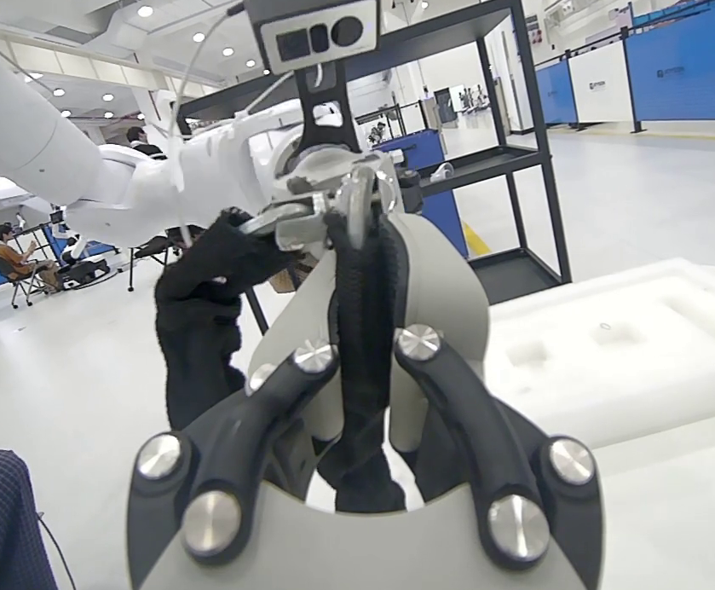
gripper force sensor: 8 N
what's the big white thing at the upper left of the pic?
It's a white robot arm.
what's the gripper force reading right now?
8 N
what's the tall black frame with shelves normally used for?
storing or holding items
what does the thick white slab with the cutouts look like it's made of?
It looks like white foam.
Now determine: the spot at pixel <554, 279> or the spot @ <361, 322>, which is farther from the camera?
The spot at pixel <554, 279>.
